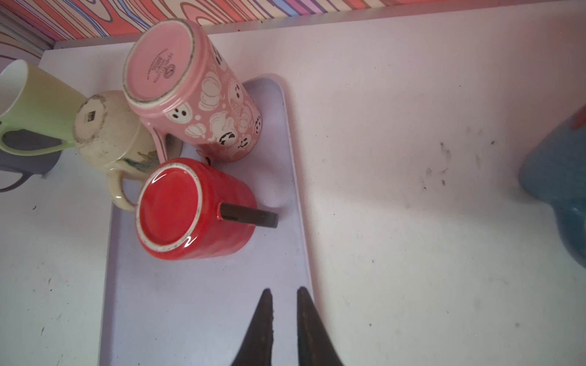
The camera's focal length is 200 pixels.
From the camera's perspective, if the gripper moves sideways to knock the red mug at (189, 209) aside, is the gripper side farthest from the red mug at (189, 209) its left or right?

right

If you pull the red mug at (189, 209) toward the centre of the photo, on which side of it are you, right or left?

right

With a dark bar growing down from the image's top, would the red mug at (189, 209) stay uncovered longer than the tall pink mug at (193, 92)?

yes

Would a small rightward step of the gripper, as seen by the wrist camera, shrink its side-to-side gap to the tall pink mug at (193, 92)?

no

